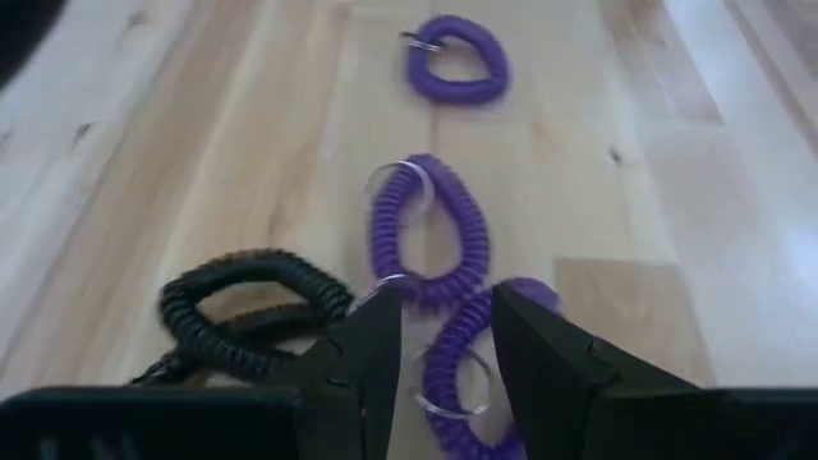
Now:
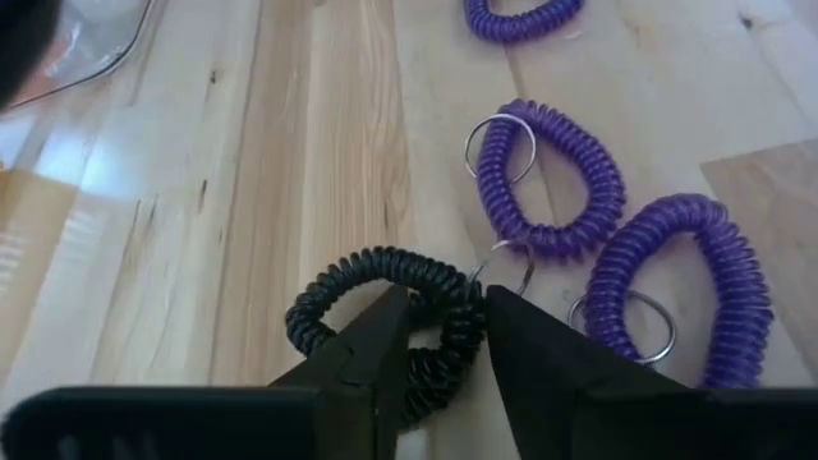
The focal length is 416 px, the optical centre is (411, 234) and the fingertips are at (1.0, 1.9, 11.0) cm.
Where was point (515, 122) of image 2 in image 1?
[417, 173]
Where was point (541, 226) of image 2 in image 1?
[413, 273]
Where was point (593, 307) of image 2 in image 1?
[434, 357]
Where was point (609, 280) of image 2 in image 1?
[454, 336]
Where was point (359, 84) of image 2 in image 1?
[290, 86]
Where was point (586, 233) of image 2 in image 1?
[448, 289]
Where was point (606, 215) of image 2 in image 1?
[469, 279]
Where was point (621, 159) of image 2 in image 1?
[495, 234]
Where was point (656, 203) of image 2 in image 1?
[511, 281]
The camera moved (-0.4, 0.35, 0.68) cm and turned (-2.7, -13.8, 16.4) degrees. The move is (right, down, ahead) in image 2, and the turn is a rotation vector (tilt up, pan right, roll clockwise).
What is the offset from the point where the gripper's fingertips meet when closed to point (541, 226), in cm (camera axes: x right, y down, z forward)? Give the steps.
Same point in image 1: (413, 273)
Lens distortion: small
Corrected for the turn = (413, 273) rotated by (2.7, 13.8, -16.4) degrees = (522, 238)
Shift in x = 522 - 541 = -19 px
Pixels from centre = 522 - 411 = 111 px
Depth = (focal length * move right - pixels from centre * move ahead) / shift = (416 * (-0.4) - 111 * 0.68) / (-19) = (-166.4 - 75.48) / (-19) = -241.88 / (-19) = 12.7 cm
Right of the camera = (x - centre x) * depth / focal length = (541 - 411) * 12.7 / 416 = 4.0 cm
Down from the camera = (y - centre y) * depth / focal length = (226 - 234) * 12.7 / 416 = -0.2 cm
From the fingertips = (right, down, depth) - fingertips = (4.0, -0.2, 12.7) - (1.0, 1.9, 11.0) = (3.0, -2.1, 1.7) cm
Would the fingertips close on that exact spot? no
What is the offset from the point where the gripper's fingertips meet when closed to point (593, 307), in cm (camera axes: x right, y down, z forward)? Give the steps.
Same point in image 1: (434, 357)
Lens distortion: small
Corrected for the turn = (434, 357) rotated by (2.7, 13.8, -16.4) degrees = (569, 316)
Shift in x = 569 - 593 = -24 px
Pixels from centre = 569 - 411 = 158 px
Depth = (focal length * move right - pixels from centre * move ahead) / shift = (416 * (-0.4) - 158 * 0.68) / (-24) = (-166.4 - 107.44) / (-24) = -273.84 / (-24) = 11.4 cm
Right of the camera = (x - centre x) * depth / focal length = (593 - 411) * 11.4 / 416 = 5.0 cm
Down from the camera = (y - centre y) * depth / focal length = (307 - 234) * 11.4 / 416 = 2.0 cm
From the fingertips = (right, down, depth) - fingertips = (5.0, 2.0, 11.4) - (1.0, 1.9, 11.0) = (4.0, 0.1, 0.4) cm
Would the fingertips close on that exact spot? maybe
